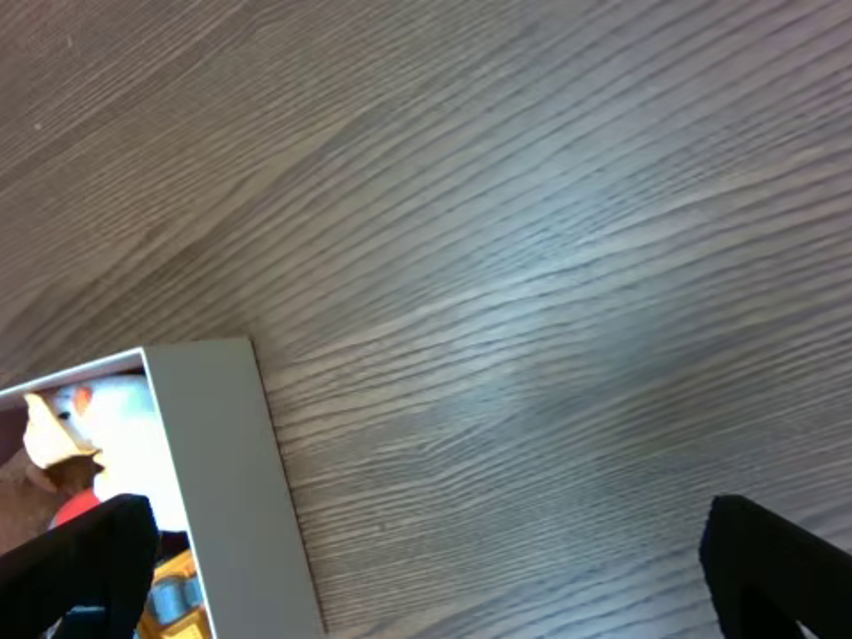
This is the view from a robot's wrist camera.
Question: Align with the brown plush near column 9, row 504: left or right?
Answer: Should be left.

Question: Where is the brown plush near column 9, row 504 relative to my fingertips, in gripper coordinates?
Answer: You'd move 239 millimeters to the left, 164 millimeters down and 181 millimeters forward.

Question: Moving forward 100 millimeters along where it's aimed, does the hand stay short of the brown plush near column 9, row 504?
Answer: Yes.

